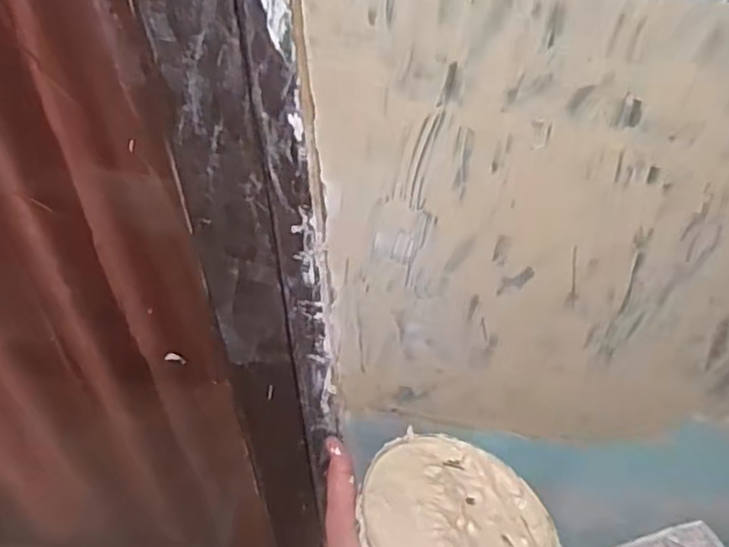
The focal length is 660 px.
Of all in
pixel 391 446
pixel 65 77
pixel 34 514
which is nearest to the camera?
pixel 391 446

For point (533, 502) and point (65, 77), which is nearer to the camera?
point (533, 502)

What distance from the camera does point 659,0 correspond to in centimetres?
41.1

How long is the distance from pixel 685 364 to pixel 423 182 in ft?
0.933

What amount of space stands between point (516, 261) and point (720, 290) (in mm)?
156

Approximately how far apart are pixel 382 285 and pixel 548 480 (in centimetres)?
33.5

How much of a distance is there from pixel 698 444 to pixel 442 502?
33.4 centimetres

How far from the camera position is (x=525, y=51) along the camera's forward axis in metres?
0.436

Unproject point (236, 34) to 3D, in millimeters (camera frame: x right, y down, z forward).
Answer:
(-88, -162, 458)

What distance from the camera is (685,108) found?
0.448m

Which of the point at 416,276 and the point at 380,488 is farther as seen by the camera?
the point at 416,276

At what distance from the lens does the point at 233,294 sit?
0.610 metres

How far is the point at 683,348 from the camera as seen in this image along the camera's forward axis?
0.574m

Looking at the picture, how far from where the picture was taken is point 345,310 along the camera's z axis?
594 millimetres

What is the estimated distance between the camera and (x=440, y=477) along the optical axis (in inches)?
19.06

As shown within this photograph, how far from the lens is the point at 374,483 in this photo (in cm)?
46.3

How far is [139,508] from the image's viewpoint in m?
1.240

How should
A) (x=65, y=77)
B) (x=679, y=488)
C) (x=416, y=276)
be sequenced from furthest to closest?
1. (x=65, y=77)
2. (x=679, y=488)
3. (x=416, y=276)

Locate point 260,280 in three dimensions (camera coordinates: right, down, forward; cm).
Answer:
(-9.5, 0.7, 59.6)

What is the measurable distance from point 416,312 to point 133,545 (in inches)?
36.95

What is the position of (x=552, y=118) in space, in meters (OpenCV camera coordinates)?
(0.125, -0.103, 0.463)

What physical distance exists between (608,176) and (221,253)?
1.039ft

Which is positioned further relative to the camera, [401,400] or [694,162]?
[401,400]
